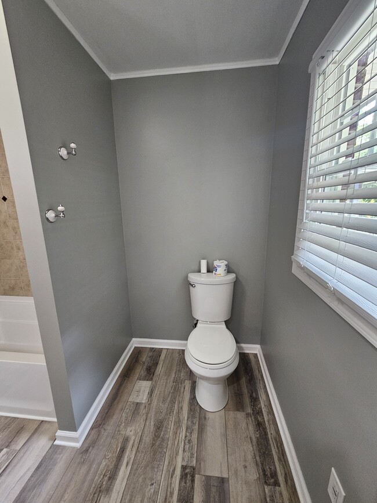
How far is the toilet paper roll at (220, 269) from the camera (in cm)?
175.1
